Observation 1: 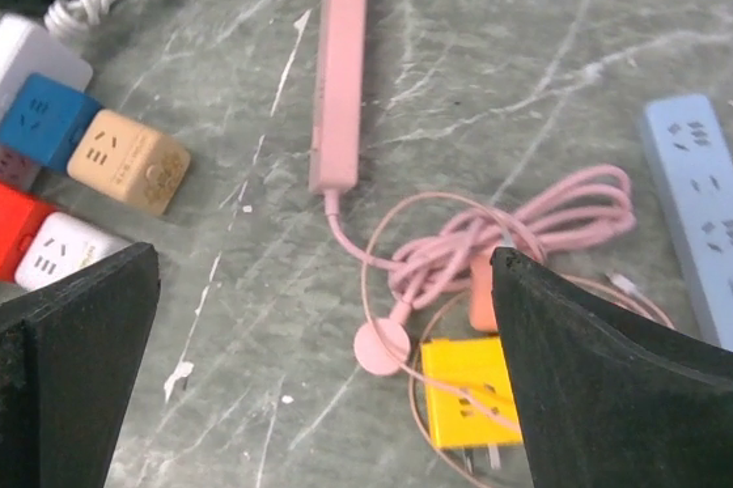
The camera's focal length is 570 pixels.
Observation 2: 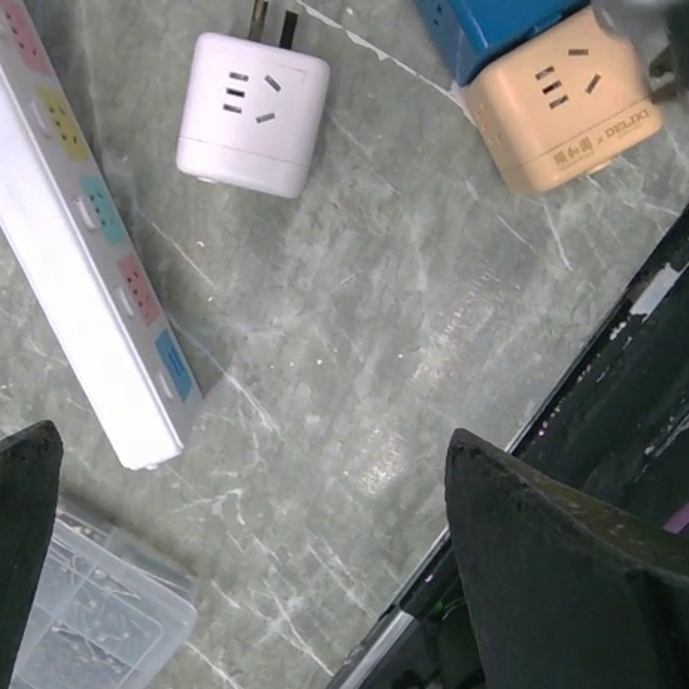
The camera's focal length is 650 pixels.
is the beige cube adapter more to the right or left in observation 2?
right
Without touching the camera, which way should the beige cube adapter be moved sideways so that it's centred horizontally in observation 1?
right
